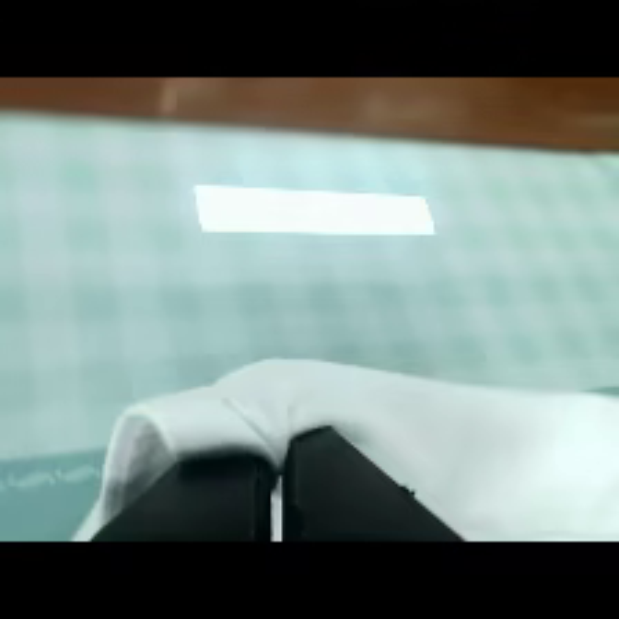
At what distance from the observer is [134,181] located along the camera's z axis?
675 millimetres

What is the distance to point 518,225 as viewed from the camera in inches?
33.50

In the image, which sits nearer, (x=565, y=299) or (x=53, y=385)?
(x=53, y=385)

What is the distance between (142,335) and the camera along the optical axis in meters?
0.593

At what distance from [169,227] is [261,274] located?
0.102 m

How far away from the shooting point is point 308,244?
715mm

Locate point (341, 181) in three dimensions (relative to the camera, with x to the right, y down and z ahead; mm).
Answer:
(62, -163, 778)

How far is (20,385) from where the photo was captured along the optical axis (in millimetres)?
531

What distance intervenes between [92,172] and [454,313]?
0.414m

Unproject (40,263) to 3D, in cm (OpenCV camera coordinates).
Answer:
(-22.2, -5.0, 59.2)

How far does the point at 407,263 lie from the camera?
752 millimetres

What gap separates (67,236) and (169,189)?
0.122 meters

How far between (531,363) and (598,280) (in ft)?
0.641

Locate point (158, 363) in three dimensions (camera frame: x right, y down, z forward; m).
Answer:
(-0.114, 0.038, 0.585)

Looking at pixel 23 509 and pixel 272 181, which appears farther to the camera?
pixel 272 181

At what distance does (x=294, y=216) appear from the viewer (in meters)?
0.726

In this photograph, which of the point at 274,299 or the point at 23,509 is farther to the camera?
the point at 274,299

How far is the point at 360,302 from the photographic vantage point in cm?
70.4

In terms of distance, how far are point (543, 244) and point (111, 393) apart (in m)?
0.580

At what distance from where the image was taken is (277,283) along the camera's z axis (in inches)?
26.65

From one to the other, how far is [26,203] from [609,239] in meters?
0.741
